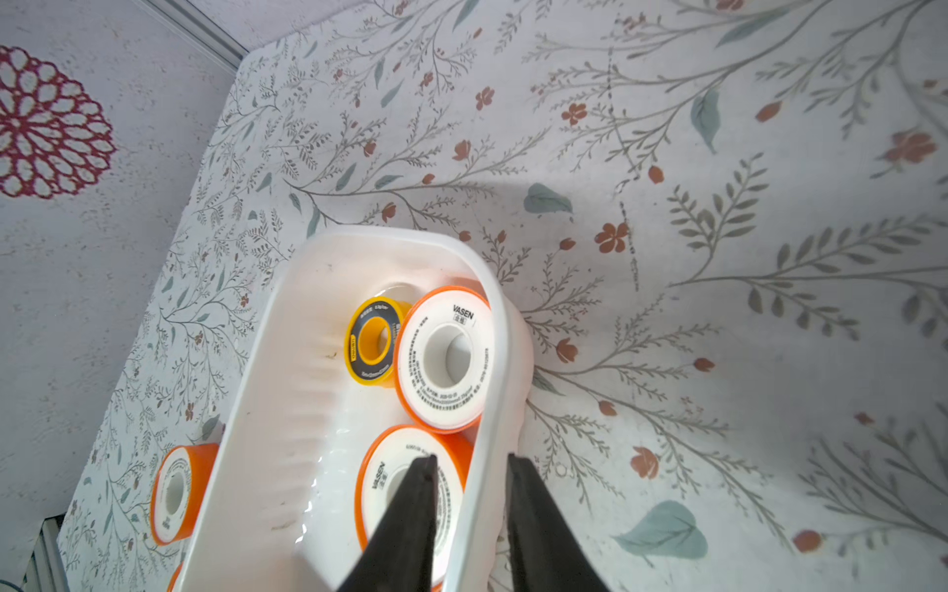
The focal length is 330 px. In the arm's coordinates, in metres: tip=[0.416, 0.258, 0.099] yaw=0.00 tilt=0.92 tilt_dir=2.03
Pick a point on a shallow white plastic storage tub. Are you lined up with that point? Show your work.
Shallow white plastic storage tub: pixel (274, 539)
Spot straight below the gripper: (557, 451)
Error right in the picture ≈ -0.188 m
Error up in the picture ≈ -0.058 m
Picture right, in the arm's axes = (cos(yaw), sin(yaw)) = (cos(0.00), sin(0.00)) = (1.000, 0.000)
Picture up, in the arm's axes = (-sin(yaw), cos(yaw)) = (0.000, 1.000)
Move = error right · picture right + error up · picture up = -0.188 · (1.000, 0.000) + (-0.058) · (0.000, 1.000) = (-0.188, -0.058) m
Goal = tip + move = (0.416, 0.258) + (-0.188, -0.058) = (0.228, 0.200) m
Distance to move = √((-0.188)² + (-0.058)²) = 0.197 m
Lined up (within 0.02 m)? 0.197 ≥ 0.02, so no
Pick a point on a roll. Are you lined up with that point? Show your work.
Roll: pixel (446, 338)
Spot straight below the gripper: (557, 451)
Error right in the picture ≈ -0.053 m
Error up in the picture ≈ 0.054 m
Picture right, in the arm's axes = (cos(yaw), sin(yaw)) = (cos(0.00), sin(0.00)) = (1.000, 0.000)
Picture up, in the arm's axes = (-sin(yaw), cos(yaw)) = (0.000, 1.000)
Move = error right · picture right + error up · picture up = -0.053 · (1.000, 0.000) + 0.054 · (0.000, 1.000) = (-0.053, 0.054) m
Goal = tip + move = (0.416, 0.258) + (-0.053, 0.054) = (0.363, 0.312) m
Distance to move = √((-0.053)² + 0.054²) = 0.076 m
Lined up (within 0.02 m)? 0.076 ≥ 0.02, so no
